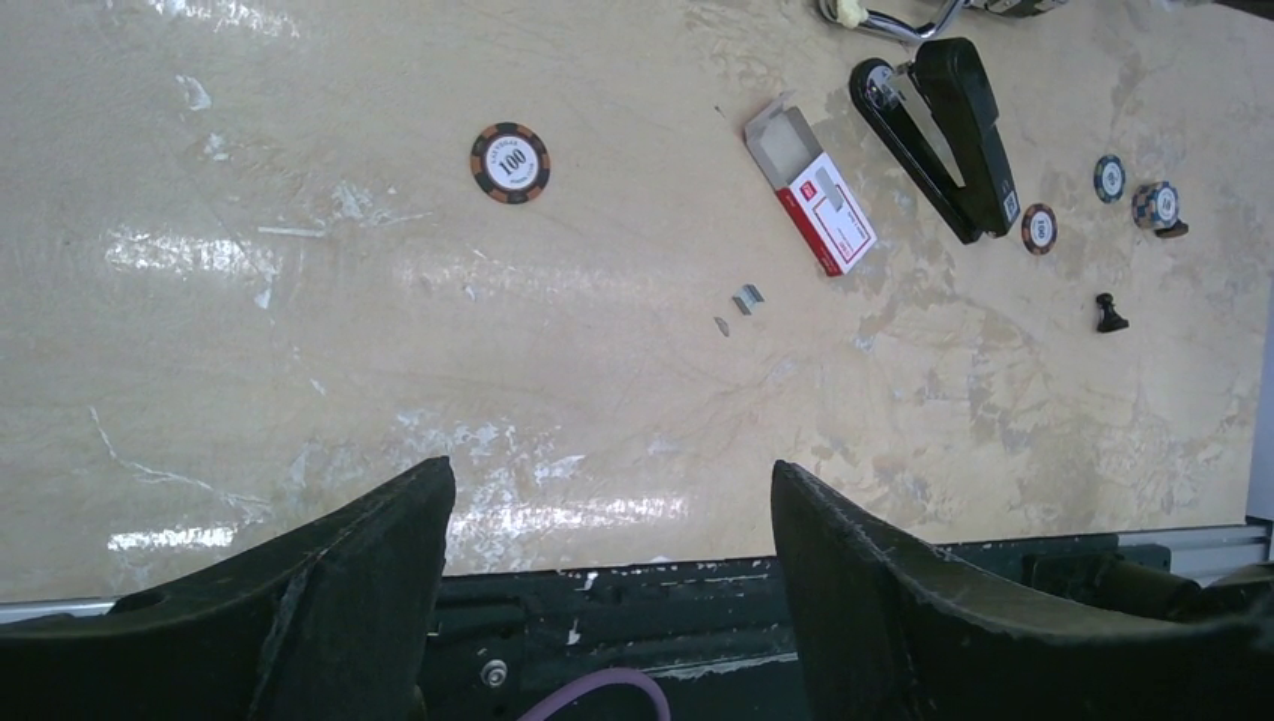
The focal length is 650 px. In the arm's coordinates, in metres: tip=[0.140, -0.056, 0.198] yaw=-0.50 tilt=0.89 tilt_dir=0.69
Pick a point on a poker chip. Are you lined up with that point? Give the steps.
Poker chip: pixel (511, 164)
Spot straight below the gripper: (467, 401)
Gap right in the picture ~ 0.021 m
Gap up in the picture ~ 0.118 m
Picture right, in the arm's axes = (cos(yaw), sin(yaw)) = (cos(-0.50), sin(-0.50)) = (0.878, -0.479)
Picture up, in the arm's axes = (-sin(yaw), cos(yaw)) = (0.479, 0.878)
Move = gap right * picture right + gap up * picture up = 0.021 * (0.878, -0.479) + 0.118 * (0.479, 0.878) = (0.075, 0.094) m
Goal = tip + move = (0.140, -0.056) + (0.075, 0.094) = (0.215, 0.038) m
Distance to move = sqrt(0.075**2 + 0.094**2) = 0.120 m
Lined up (within 0.02 m)? 0.120 >= 0.02, so no
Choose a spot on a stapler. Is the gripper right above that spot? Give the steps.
Stapler: pixel (926, 98)
Spot straight below the gripper: (467, 401)
Gap right in the picture ~ 0.268 m
Gap up in the picture ~ 0.179 m
Picture right, in the arm's axes = (cos(yaw), sin(yaw)) = (cos(-0.50), sin(-0.50)) = (0.878, -0.479)
Picture up, in the arm's axes = (-sin(yaw), cos(yaw)) = (0.479, 0.878)
Move = gap right * picture right + gap up * picture up = 0.268 * (0.878, -0.479) + 0.179 * (0.479, 0.878) = (0.321, 0.029) m
Goal = tip + move = (0.140, -0.056) + (0.321, 0.029) = (0.461, -0.027) m
Distance to move = sqrt(0.321**2 + 0.029**2) = 0.322 m
Lined up (within 0.02 m)? 0.322 >= 0.02, so no
